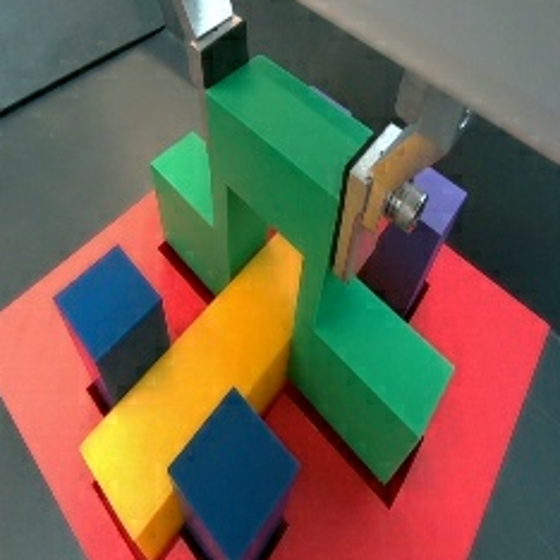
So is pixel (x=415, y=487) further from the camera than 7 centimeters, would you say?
yes
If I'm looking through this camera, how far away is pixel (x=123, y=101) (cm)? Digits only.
37.3
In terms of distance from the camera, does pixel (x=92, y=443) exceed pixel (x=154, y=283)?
no
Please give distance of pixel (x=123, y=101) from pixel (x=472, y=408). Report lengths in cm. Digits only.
36.6
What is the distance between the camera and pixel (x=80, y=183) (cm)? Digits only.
31.7
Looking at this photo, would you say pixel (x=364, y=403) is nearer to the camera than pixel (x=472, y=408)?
yes
